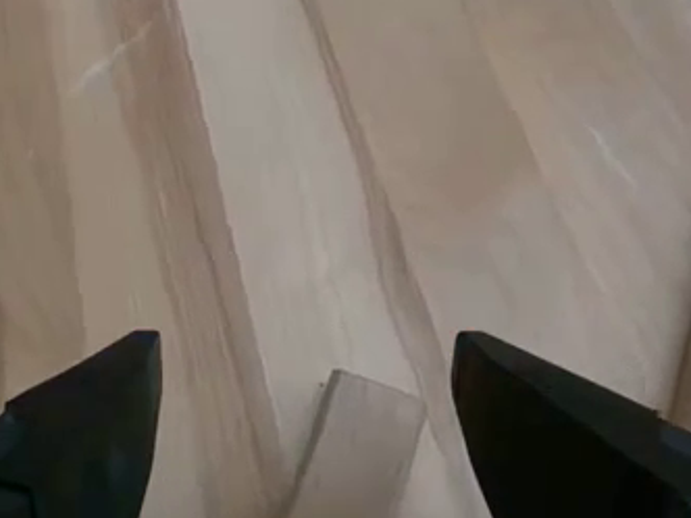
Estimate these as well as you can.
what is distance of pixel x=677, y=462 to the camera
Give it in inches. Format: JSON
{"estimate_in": 2.7}
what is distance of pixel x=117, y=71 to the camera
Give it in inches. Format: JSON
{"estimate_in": 8.5}
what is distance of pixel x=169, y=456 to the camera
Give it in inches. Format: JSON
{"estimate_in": 6.6}
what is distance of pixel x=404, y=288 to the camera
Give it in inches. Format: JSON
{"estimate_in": 7.5}
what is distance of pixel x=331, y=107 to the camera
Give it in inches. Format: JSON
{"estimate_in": 8.4}
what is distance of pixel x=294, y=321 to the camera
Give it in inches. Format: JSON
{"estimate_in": 7.3}
